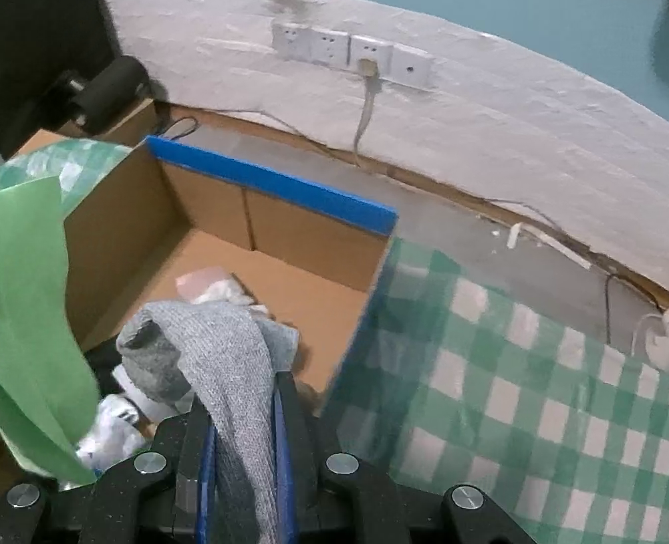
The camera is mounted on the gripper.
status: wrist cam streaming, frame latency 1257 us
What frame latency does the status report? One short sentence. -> The frame latency is 1257 us.
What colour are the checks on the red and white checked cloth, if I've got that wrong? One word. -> Green
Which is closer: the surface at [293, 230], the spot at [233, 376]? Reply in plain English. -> The spot at [233, 376] is in front.
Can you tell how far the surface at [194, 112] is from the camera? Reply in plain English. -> 104 centimetres from the camera.
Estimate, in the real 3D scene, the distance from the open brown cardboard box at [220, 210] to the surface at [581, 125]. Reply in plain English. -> Around 70 centimetres, point to point.
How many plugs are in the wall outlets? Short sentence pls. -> There is one plug in the outlets.
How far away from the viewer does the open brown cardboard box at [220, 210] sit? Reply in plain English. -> Its depth is about 35 centimetres.
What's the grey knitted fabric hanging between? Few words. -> Between the black gripper jaws
